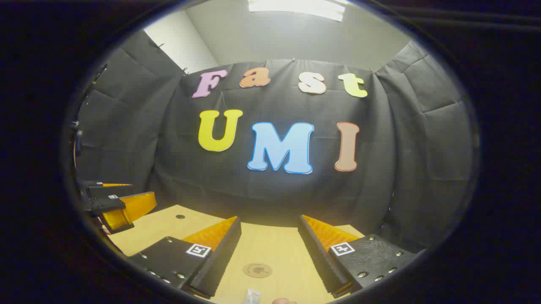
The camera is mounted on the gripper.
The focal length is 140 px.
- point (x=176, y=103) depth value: 91.0 cm.
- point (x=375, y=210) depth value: 58.4 cm.
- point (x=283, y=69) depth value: 83.4 cm.
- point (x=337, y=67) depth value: 77.7 cm.
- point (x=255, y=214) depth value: 69.2 cm.
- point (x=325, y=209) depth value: 64.5 cm.
